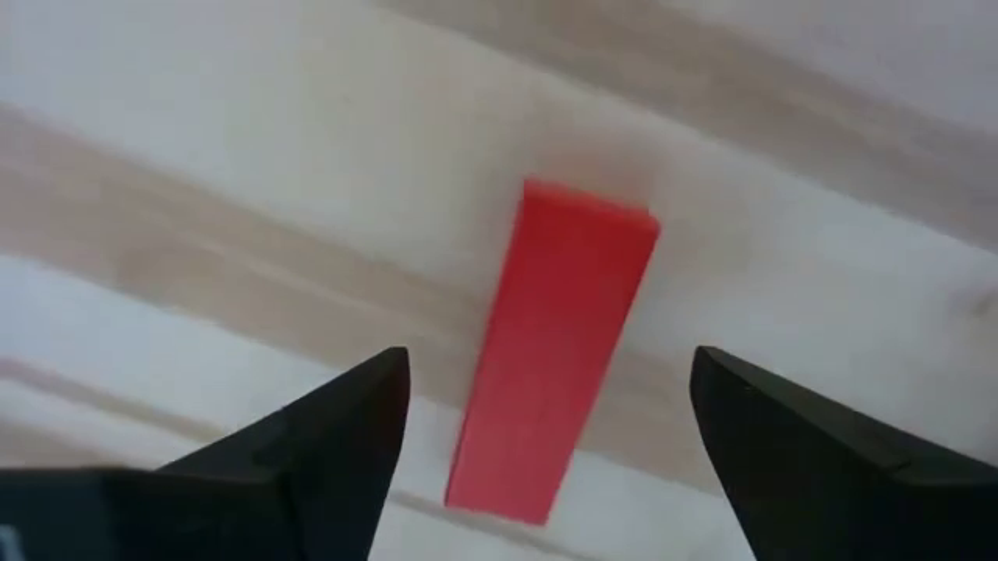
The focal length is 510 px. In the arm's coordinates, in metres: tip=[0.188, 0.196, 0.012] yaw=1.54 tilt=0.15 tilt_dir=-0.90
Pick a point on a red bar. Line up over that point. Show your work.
Red bar: at (549, 366)
Where the gripper would land: (554, 340)
Gap right in the picture ≈ -0.001 m
Gap up in the picture ≈ -0.008 m
Picture right, in the arm's axes = (cos(yaw), sin(yaw)) = (cos(1.54), sin(1.54)) = (0.031, 1.000)
Picture up, in the arm's axes = (-sin(yaw), cos(yaw)) = (-1.000, 0.031)
Move = gap right * picture right + gap up * picture up = -0.001 * (0.031, 1.000) + (-0.008) * (-1.000, 0.031) = (0.008, -0.001) m
Goal = tip + move = (0.188, 0.196) + (0.008, -0.001) = (0.196, 0.195) m
Length of the move = sqrt(0.008^2 + (-0.001)^2) = 0.008 m
Already lined up (within 0.02 m)? 0.008 < 0.02, so yes
